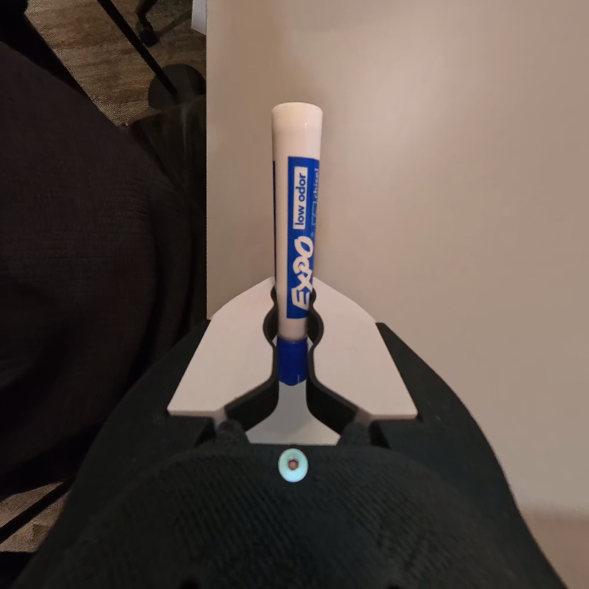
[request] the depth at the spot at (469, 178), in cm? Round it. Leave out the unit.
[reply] 19
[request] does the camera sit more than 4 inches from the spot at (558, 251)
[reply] Yes.
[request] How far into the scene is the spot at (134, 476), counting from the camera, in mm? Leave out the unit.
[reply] 51
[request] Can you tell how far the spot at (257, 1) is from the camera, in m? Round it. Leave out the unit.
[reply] 0.21
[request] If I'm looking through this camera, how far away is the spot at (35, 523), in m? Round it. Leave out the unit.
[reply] 0.99
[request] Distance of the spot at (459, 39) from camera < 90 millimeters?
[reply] No.
